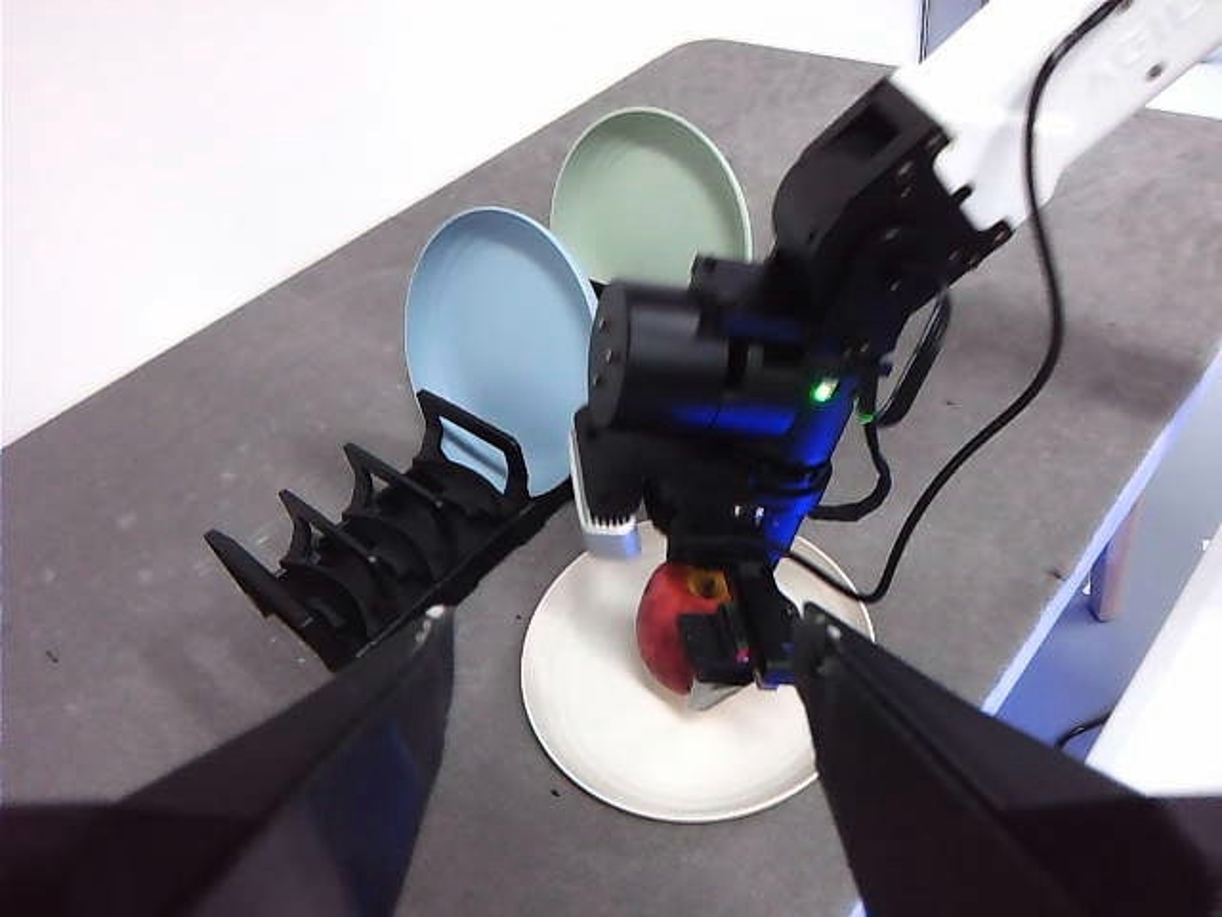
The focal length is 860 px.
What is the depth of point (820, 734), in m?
0.119
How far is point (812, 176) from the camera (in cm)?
33.3
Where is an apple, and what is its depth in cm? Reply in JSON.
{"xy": [667, 621], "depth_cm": 46.1}
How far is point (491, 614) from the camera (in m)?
0.567
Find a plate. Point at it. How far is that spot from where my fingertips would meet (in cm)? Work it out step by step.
Where the fingertips would meet: pixel (625, 635), depth ≈ 13.3 cm
Plate: pixel (592, 705), depth ≈ 50.3 cm
Ahead = object depth − fingertip depth = 50.3 − 13.3 = 37.0 cm
Right of the fingertips ≈ -1.9 cm
Down from the fingertips ≈ 11.6 cm
Total distance = √(ahead² + right² + down²) = √(37.0² + (-1.9)² + 11.6²) = 38.8 cm
